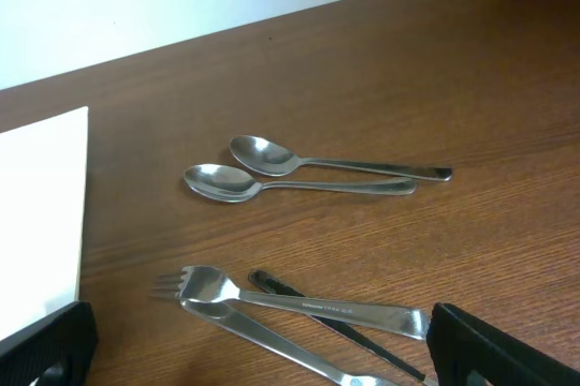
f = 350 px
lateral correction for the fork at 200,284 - left
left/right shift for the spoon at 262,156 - 0.3 cm right
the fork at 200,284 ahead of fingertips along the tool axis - 13.0 cm
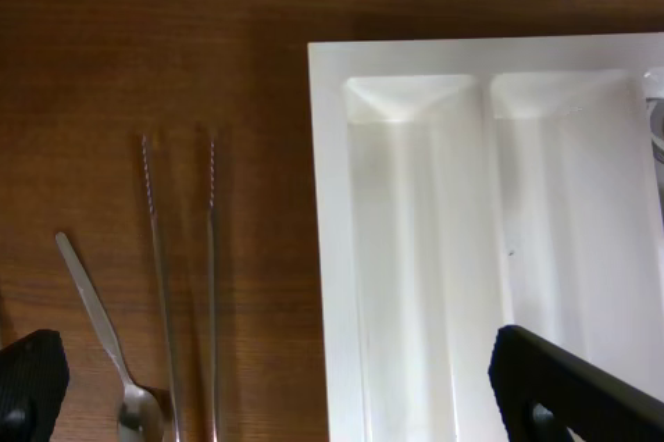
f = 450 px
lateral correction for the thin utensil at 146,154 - left
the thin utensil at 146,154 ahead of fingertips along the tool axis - 18.8 cm
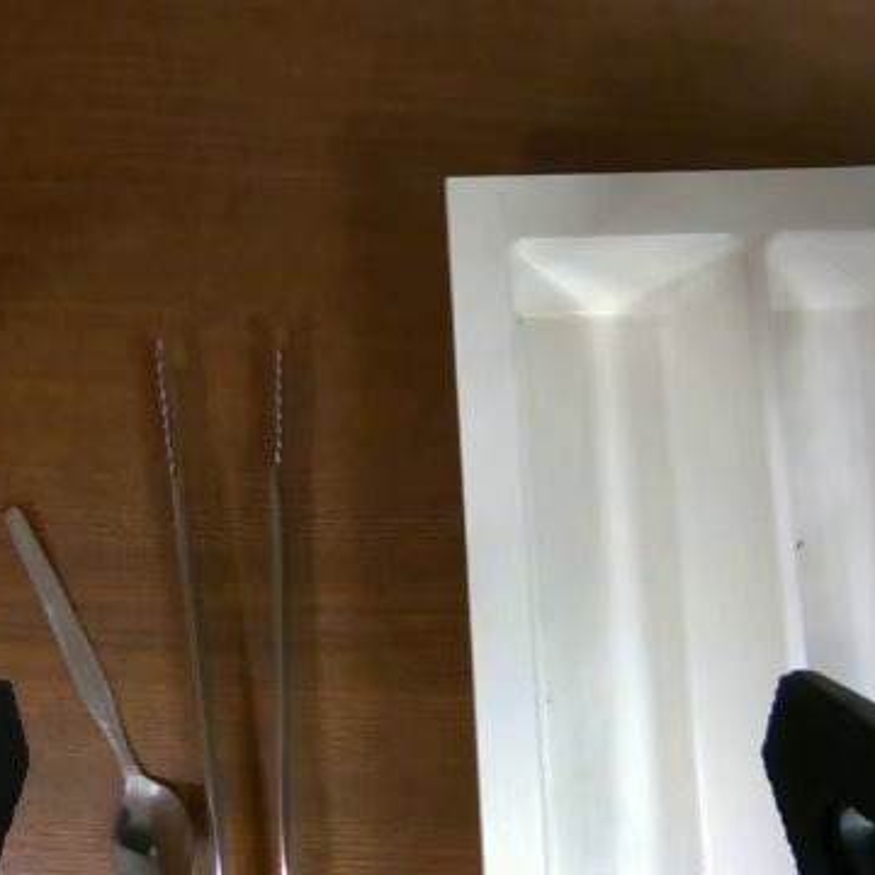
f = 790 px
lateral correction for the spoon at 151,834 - left
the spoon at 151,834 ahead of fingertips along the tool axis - 10.2 cm
